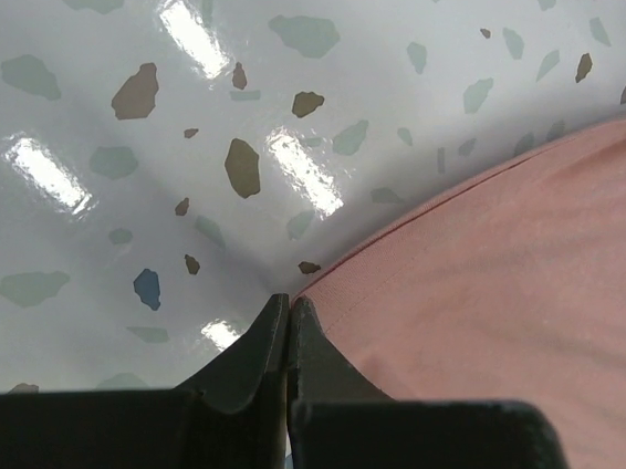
| the surface at 457,293 depth (from camera) (cm) | 18.9 |
| spatial distance the surface at 457,293 to the surface at 439,285 (cm) | 1.0 |
| Euclidean the surface at 351,145–the surface at 42,239 (cm) | 11.3 |
| viewer distance to the surface at 439,285 (cm) | 18.6 |
| the surface at 212,198 camera range (cm) | 15.6 |
